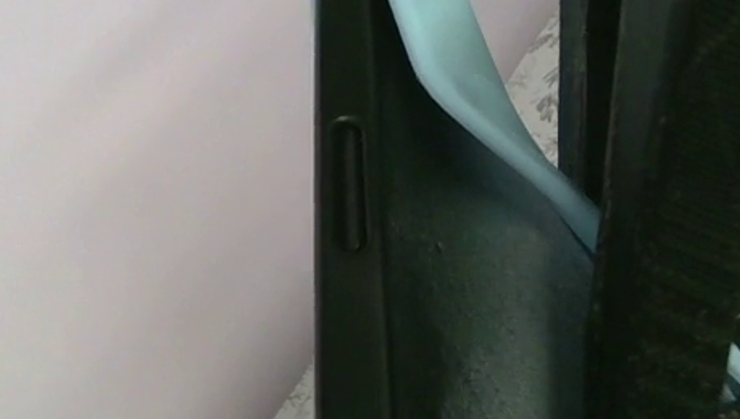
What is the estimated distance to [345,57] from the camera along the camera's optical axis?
3.92 inches

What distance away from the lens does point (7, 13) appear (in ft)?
1.036

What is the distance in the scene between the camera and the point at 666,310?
65mm

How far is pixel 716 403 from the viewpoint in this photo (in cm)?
6.8

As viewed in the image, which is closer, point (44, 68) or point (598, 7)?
point (598, 7)

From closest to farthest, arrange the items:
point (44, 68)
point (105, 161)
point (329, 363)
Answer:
point (329, 363)
point (44, 68)
point (105, 161)

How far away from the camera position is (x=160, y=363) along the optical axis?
0.388 m

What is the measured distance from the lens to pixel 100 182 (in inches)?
13.95

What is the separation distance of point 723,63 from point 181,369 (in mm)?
384

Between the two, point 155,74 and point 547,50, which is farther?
point 547,50

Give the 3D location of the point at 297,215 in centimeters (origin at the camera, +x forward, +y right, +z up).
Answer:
(44.7, -4.7, -0.4)

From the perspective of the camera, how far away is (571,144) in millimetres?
85

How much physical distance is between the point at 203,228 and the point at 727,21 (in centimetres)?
36.8

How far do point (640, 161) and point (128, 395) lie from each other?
14.46 inches

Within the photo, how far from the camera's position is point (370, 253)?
8.4cm

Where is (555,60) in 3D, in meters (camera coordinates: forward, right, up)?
(0.560, 0.145, 0.117)

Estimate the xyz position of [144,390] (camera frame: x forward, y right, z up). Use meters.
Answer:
(0.383, -0.127, -0.102)

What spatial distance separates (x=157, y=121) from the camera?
0.373 metres

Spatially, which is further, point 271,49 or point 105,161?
point 271,49

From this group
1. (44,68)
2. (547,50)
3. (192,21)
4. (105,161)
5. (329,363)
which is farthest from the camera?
(547,50)

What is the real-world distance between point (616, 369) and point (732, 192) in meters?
0.021

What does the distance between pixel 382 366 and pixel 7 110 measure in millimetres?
304
